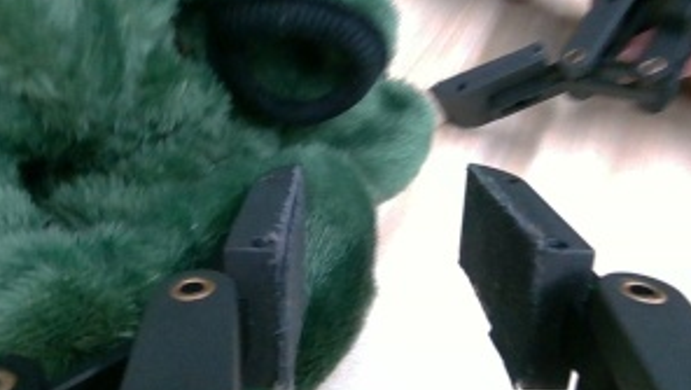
Estimate how far from the lens the spot at (423, 45) is.
A. 21.7 cm
B. 11.4 cm
A. 21.7 cm
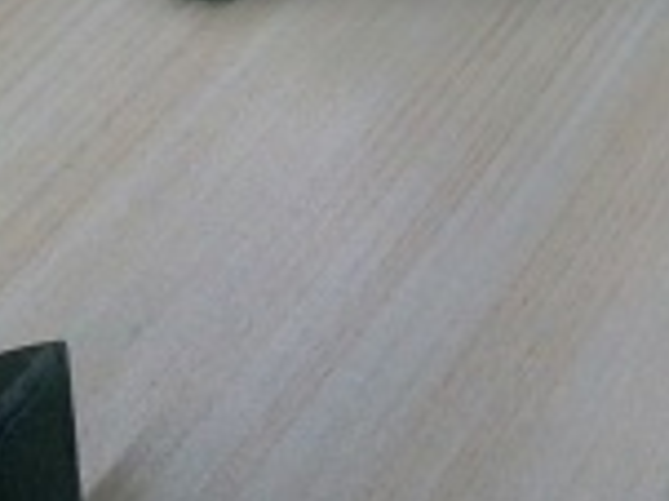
Estimate how far from the lens the spot at (15, 290) is.
A. 12.0 cm
B. 1.7 cm
C. 6.3 cm
D. 3.3 cm
A. 12.0 cm
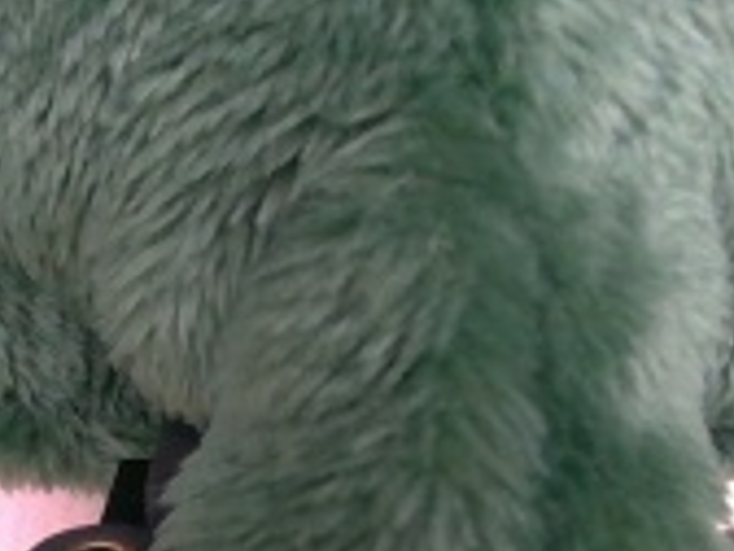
Estimate how far from the lens the spot at (482, 470) is.
A. 12.3 cm
B. 6.4 cm
B. 6.4 cm
